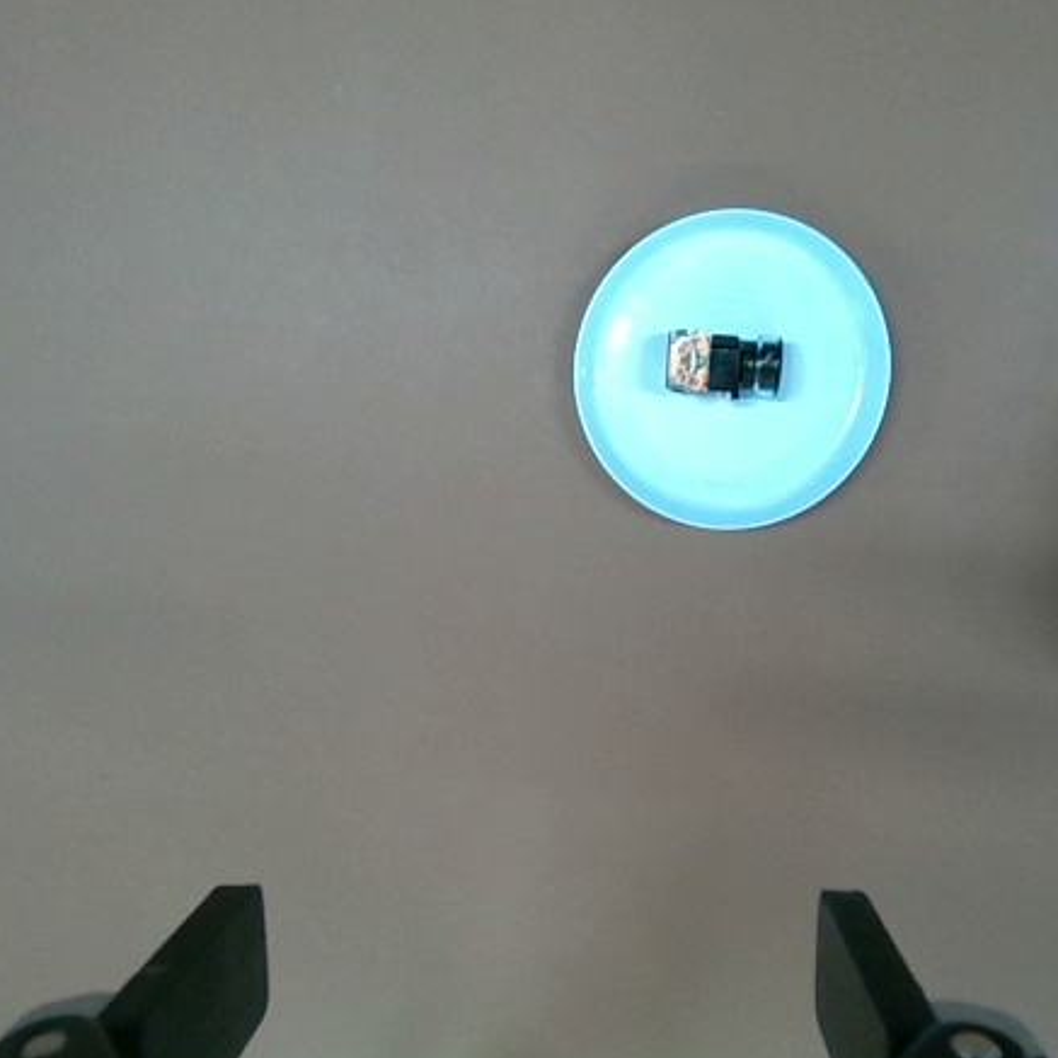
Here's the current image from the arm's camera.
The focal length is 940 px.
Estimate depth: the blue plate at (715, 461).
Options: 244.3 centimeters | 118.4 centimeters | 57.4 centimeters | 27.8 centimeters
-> 57.4 centimeters
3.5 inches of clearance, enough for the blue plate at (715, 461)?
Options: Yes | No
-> No
